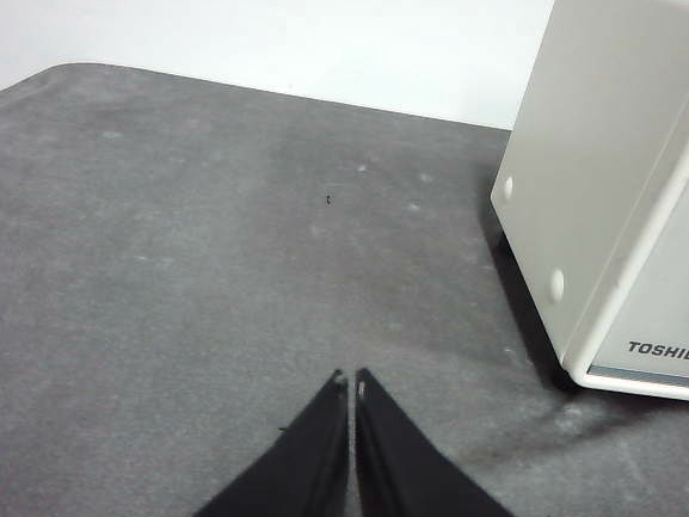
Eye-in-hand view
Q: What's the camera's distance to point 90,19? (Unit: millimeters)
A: Around 651 millimeters
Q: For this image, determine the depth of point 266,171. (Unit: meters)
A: Around 0.493 meters
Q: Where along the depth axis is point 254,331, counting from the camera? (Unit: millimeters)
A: Around 310 millimeters
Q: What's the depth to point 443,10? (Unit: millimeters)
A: Around 630 millimeters
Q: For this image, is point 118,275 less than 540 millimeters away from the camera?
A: Yes
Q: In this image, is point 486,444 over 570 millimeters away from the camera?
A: No
